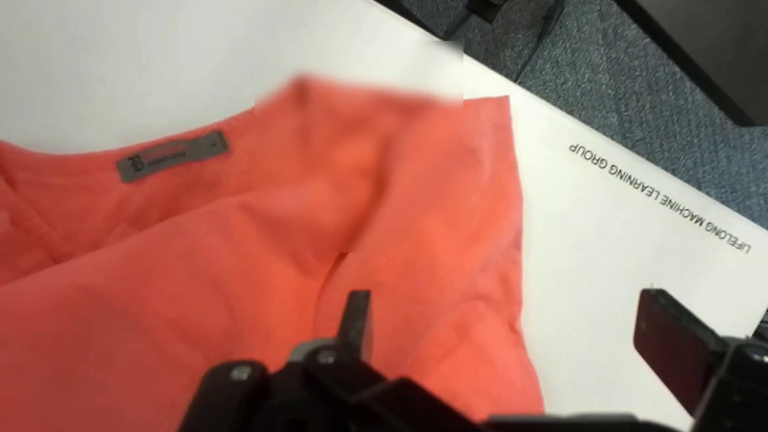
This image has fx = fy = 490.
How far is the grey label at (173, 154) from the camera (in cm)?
28.2
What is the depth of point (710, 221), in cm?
33.9
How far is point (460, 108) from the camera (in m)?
0.304
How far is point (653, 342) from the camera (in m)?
0.148
